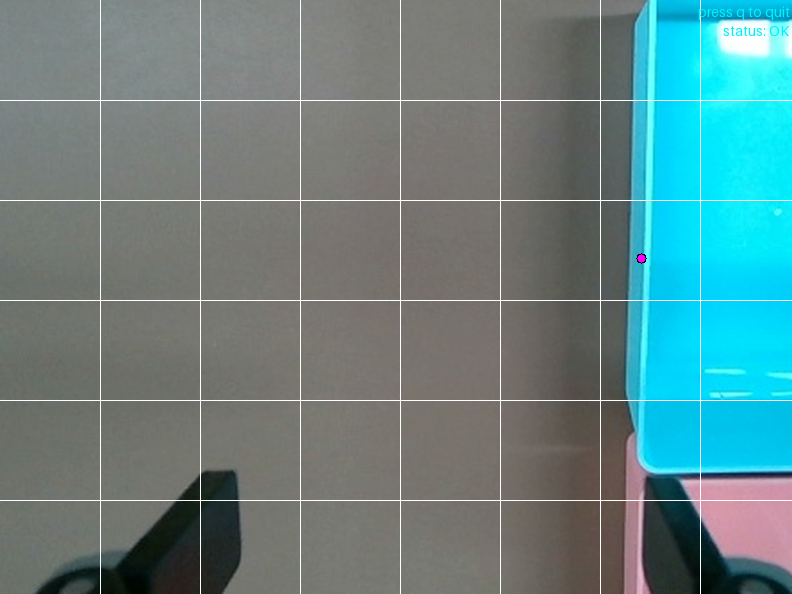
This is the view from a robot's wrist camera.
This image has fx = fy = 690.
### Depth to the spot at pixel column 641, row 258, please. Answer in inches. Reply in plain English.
Around 17.6 inches.

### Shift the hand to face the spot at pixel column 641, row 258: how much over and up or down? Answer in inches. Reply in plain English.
4.3 inches right and 0.6 inches up, then it's aligned.

